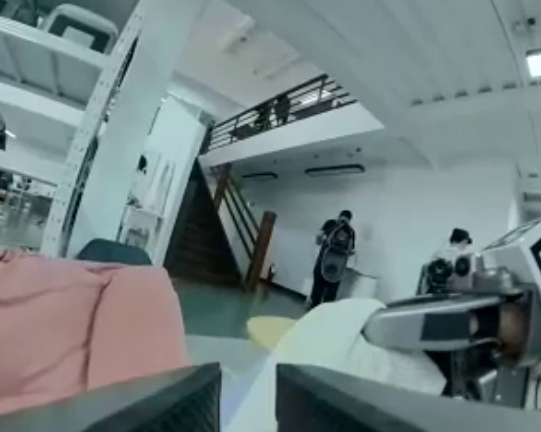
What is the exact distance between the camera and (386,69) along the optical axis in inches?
95.74

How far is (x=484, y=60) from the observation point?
188.9 cm

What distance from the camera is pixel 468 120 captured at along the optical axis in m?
2.677

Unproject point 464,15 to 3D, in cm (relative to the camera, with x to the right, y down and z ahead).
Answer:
(142.1, -146.2, 158.7)

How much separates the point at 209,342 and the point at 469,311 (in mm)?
1946

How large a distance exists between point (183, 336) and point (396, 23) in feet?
8.319

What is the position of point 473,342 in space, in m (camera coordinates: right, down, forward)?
(0.144, 0.087, 0.163)

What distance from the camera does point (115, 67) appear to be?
2.714ft

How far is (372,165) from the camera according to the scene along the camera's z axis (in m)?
4.406

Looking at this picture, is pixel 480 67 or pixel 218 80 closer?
pixel 480 67

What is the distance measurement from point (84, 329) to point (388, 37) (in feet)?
8.904

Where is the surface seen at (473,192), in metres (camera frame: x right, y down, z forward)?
(2.595, -0.316, 3.178)

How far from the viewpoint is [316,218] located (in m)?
4.877

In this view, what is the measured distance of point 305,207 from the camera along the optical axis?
16.860 ft

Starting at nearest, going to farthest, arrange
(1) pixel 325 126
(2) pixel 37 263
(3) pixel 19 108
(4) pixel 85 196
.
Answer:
1. (2) pixel 37 263
2. (4) pixel 85 196
3. (1) pixel 325 126
4. (3) pixel 19 108

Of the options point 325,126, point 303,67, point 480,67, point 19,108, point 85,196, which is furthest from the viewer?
point 303,67

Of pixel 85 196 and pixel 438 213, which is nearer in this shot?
pixel 85 196

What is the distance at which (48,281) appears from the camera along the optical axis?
0.370 meters

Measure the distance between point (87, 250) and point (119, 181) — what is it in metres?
0.399

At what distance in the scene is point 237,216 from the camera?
5.255 metres

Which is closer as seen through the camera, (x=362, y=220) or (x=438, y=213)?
(x=438, y=213)

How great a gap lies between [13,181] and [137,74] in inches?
233.45

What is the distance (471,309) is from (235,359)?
6.908 feet
